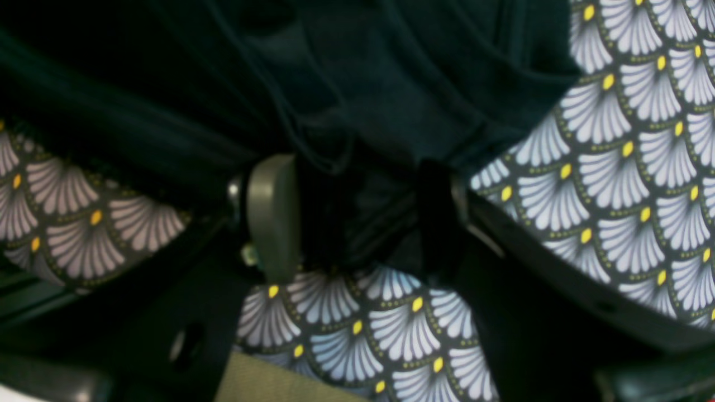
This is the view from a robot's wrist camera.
Q1. Give me the range from the camera to the spot at pixel (311, 381). [mm] Tell me briefly.
A1. About 136 millimetres.

Q2. Measure the straight-line distance from the spot at pixel (355, 324) to the spot at pixel (460, 340). [mm] Tell me briefly.
A2. Just about 47 millimetres.

Q3. Compare the spot at pixel (277, 73) with the spot at pixel (528, 335): which one is closer to the camera? Tell me briefly.
A3. The spot at pixel (528, 335).

Q4. Let me know whether the spot at pixel (366, 143) is farther from the camera than 52 millimetres.
A4. yes

Q5. what depth is the spot at pixel (203, 300) at
[mm] Tell me briefly.
A5. The spot at pixel (203, 300) sits about 69 millimetres away.

Q6. what is distance of the spot at pixel (460, 340) to the camera
[mm] Tell me briefly.
A6. 135 millimetres, roughly.

Q7. Find the depth of the spot at pixel (355, 324). [mm] Tell me briefly.
A7. 133 millimetres, roughly.

